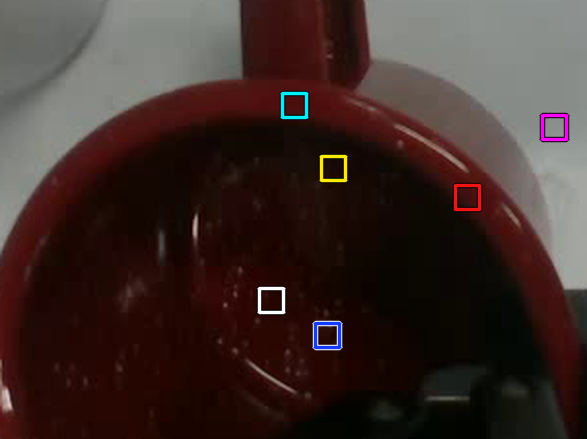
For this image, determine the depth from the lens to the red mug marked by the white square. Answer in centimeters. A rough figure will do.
About 23 cm from the camera.
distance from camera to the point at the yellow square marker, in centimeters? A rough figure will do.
The point at the yellow square marker sits about 22 cm away.
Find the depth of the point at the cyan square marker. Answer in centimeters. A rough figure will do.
It's 16 cm away.
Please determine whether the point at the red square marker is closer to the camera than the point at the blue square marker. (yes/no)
yes
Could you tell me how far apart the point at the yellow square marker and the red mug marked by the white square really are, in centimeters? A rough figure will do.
3 cm or so.
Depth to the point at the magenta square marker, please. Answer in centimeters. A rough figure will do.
26 cm.
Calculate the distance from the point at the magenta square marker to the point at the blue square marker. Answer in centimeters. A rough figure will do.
That's roughly 8 cm.
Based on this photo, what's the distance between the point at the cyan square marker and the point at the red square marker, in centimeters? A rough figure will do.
3 cm or so.
